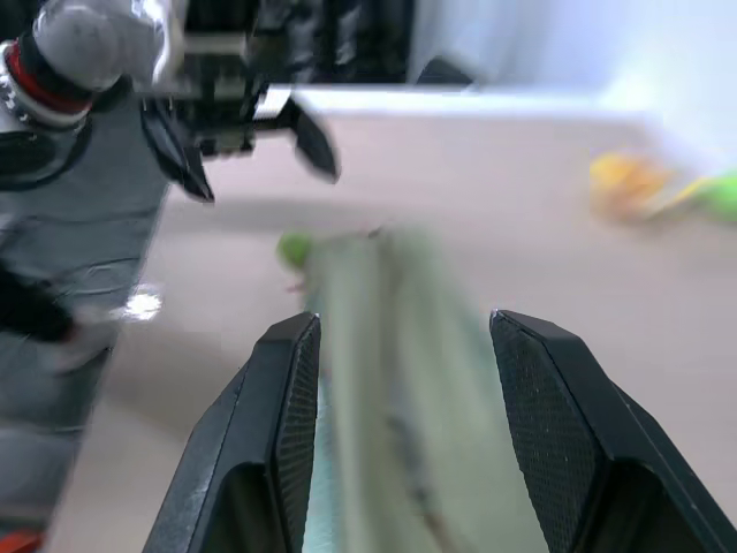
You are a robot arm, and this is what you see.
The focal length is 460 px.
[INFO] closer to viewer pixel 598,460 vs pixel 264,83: Pixel 598,460.
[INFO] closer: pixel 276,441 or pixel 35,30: Pixel 276,441.
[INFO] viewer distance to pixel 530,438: 81 mm.
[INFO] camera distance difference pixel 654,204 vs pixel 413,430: 209 mm.
